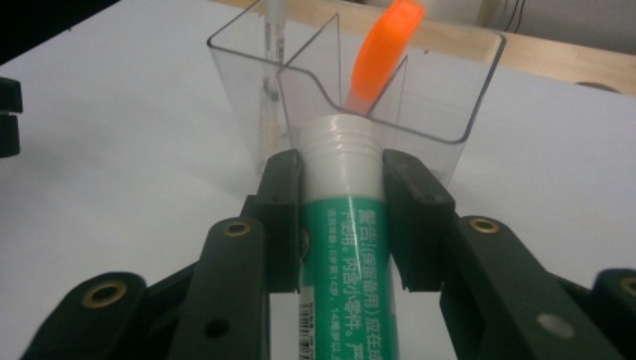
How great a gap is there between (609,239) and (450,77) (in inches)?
6.37

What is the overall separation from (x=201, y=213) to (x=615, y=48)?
1901 mm

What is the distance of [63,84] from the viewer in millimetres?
322

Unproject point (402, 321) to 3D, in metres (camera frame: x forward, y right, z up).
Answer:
(0.169, 0.044, -0.074)

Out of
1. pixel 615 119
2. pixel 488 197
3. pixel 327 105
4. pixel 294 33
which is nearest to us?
pixel 327 105

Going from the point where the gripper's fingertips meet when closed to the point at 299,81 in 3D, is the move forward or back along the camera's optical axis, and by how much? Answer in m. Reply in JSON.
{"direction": "forward", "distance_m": 0.032}

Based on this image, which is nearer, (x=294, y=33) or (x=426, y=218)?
(x=426, y=218)

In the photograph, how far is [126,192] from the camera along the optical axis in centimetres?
23.3

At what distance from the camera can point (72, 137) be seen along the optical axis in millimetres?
273

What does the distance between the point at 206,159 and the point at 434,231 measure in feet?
0.685

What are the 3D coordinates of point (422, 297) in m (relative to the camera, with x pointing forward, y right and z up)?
(0.176, 0.057, -0.064)

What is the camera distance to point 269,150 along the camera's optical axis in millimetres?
208

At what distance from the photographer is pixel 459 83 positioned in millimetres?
273

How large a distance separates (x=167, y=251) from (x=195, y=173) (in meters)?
0.062

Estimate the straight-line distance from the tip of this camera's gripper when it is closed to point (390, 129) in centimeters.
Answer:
4.3

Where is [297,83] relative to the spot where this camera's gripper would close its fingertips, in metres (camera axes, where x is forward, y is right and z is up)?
(0.033, -0.018, 0.050)

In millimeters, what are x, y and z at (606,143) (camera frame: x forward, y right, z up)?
(232, 207, 26)

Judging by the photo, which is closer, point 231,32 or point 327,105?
point 327,105

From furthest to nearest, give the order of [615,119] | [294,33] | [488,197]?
[294,33] > [615,119] > [488,197]

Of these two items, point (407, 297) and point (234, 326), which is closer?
point (234, 326)

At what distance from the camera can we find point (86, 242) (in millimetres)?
210

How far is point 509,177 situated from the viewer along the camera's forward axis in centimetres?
22.0

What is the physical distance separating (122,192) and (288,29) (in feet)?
0.793

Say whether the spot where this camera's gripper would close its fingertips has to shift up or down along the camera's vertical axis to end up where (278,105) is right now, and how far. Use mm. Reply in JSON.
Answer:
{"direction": "up", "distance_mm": 44}

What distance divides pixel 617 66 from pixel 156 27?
1.600 feet

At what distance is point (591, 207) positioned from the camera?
0.663 ft

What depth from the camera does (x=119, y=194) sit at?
0.233 meters
